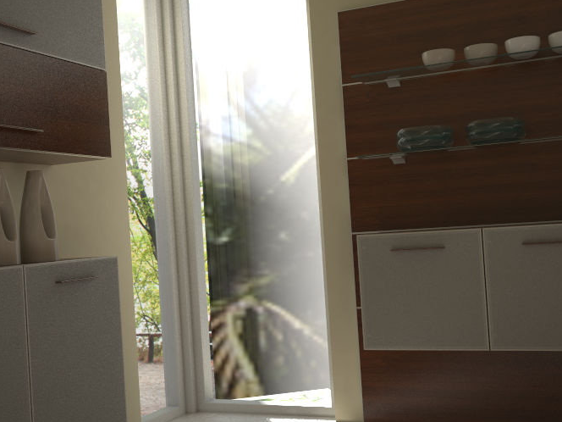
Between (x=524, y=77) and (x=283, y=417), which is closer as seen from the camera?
(x=524, y=77)

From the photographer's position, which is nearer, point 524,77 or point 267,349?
point 524,77

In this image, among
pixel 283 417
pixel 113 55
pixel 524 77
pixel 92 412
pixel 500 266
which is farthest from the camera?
pixel 283 417

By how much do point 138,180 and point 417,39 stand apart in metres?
1.76

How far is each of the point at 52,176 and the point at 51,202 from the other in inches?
14.2

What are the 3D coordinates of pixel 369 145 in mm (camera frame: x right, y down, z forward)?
(477, -353, 4031)

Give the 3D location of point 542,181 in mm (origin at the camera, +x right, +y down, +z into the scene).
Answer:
(1292, -144, 3659)

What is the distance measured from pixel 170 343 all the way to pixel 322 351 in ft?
3.06

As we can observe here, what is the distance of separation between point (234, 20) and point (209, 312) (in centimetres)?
178

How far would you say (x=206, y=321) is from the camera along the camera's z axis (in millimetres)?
4643

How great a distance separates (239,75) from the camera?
4538mm

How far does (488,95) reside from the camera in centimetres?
377

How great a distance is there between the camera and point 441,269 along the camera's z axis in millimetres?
3527

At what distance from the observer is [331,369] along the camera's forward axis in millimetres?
4283

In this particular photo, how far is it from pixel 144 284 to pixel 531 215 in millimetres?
2177

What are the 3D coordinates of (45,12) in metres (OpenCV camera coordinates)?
(-0.95, -0.80, 3.08)

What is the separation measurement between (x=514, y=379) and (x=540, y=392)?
0.14m

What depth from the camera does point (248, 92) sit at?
4.51 meters

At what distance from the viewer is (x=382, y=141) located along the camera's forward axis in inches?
158

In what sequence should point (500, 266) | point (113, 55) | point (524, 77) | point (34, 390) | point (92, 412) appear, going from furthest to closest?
point (113, 55), point (524, 77), point (500, 266), point (92, 412), point (34, 390)

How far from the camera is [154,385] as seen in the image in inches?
172

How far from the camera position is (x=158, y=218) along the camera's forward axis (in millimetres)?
4531

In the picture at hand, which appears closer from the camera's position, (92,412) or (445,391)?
(92,412)
